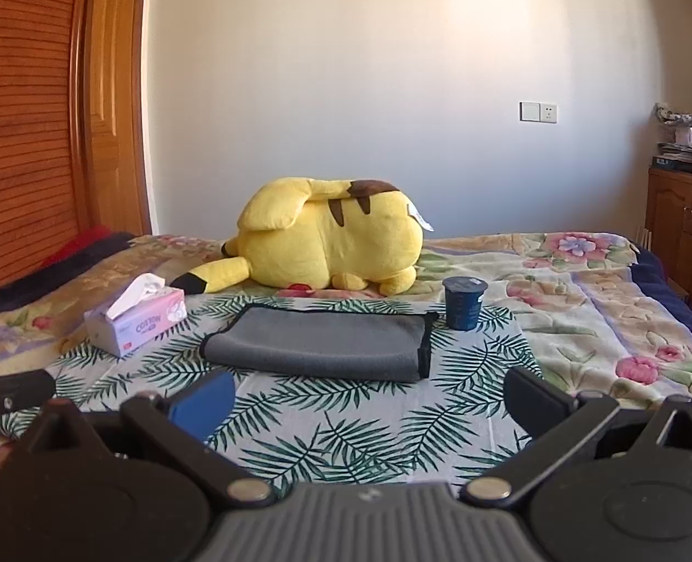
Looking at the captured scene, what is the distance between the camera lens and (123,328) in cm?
52.0

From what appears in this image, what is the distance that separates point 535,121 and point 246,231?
1.389 meters

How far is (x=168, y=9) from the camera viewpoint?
1635 mm

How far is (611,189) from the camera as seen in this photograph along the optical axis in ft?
5.077

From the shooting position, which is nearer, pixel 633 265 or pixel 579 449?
pixel 579 449

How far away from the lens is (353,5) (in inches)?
59.39

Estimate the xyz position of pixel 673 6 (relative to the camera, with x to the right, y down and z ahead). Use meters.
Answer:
(1.553, -1.328, 1.127)

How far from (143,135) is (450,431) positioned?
2084 millimetres

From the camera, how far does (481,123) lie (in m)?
1.596

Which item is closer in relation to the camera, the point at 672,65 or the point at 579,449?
the point at 579,449

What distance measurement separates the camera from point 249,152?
1.841m

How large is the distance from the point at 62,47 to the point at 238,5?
1100 mm

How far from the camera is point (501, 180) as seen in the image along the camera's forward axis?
5.448 ft

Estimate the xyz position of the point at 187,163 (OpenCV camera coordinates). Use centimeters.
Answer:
(-81.8, -59.1, 191.7)

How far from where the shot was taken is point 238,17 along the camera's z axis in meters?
1.608

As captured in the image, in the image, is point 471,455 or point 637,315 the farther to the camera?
point 637,315

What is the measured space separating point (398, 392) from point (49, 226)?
0.956 metres
